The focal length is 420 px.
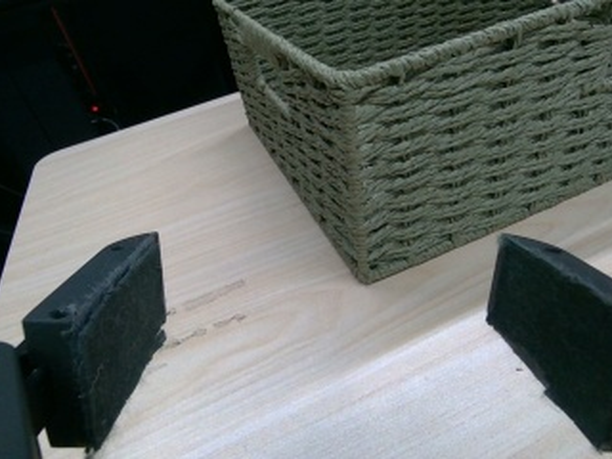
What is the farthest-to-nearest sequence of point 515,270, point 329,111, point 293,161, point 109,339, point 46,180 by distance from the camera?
point 46,180
point 293,161
point 329,111
point 515,270
point 109,339

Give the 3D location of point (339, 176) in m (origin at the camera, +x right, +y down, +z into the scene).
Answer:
(0.017, -0.027, 0.213)

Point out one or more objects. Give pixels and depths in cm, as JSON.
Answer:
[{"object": "basket", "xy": [477, 152], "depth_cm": 21.9}]

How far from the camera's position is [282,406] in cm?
19.8

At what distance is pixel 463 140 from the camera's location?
212mm

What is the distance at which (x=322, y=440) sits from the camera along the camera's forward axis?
183 mm

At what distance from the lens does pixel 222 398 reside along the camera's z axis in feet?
0.673

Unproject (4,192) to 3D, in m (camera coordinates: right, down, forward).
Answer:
(-0.788, -0.098, 1.049)

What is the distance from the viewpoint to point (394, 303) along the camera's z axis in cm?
23.2

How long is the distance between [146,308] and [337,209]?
0.161 metres

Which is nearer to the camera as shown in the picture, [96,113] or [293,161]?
[293,161]

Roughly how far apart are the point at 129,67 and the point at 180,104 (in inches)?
6.78

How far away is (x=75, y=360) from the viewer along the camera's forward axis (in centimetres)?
6.4

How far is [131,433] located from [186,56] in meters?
1.181

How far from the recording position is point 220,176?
0.363 meters

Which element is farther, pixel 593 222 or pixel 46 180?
pixel 46 180

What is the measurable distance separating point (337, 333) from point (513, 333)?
0.135 metres

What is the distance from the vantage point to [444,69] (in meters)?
0.186
